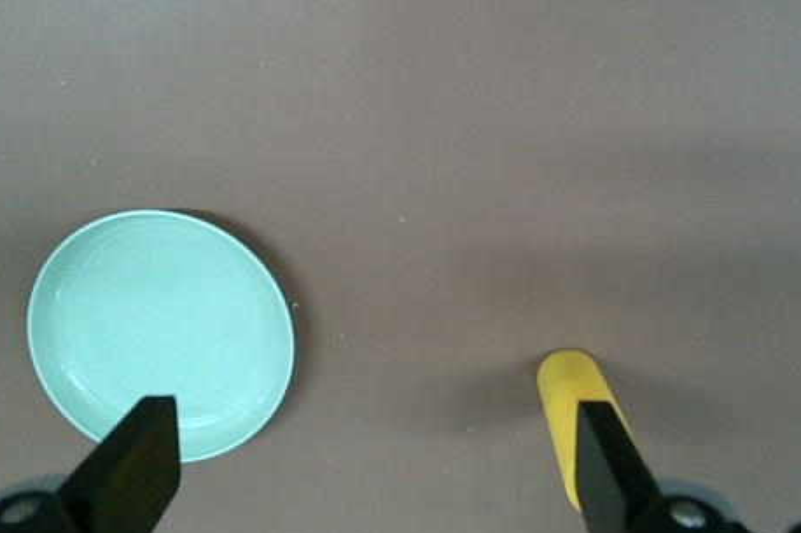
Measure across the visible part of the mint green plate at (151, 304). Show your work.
True size ~ 19.6 cm
Opposite edges: (30, 300), (290, 363)
Size in pixels = sqrt((290 - 30)**2 + (363 - 300)**2) = 268 px
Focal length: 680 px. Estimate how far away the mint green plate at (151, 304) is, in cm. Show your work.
Depth = focal length * true size / size in pixels = 680 * 19.6 / 268 = 49.7 cm
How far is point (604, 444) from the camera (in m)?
0.127
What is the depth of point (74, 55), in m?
0.488
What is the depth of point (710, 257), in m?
0.499
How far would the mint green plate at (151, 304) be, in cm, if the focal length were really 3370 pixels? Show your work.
Depth = focal length * true size / size in pixels = 3370 * 19.6 / 268 = 246.5 cm
